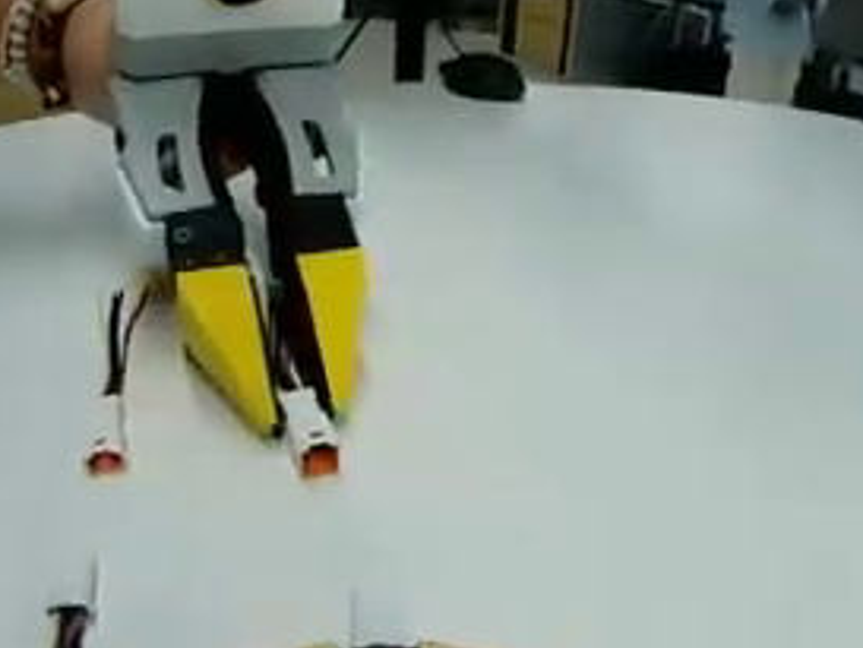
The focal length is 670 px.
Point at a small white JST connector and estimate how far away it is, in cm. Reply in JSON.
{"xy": [314, 444], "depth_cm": 17.1}
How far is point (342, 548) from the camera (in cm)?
15.1
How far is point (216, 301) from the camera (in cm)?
17.9
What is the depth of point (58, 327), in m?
0.227
